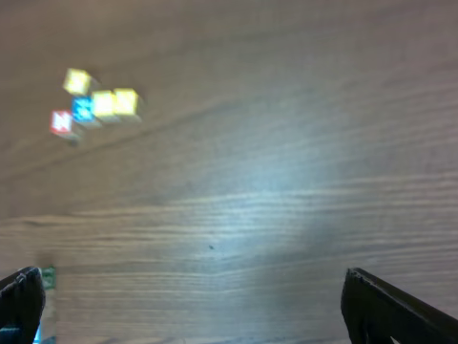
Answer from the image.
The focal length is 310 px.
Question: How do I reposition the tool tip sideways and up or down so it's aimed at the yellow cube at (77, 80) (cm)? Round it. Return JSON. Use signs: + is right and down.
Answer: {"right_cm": -16, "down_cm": -1}

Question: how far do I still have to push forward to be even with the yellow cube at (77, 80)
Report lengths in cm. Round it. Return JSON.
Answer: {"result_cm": 37}

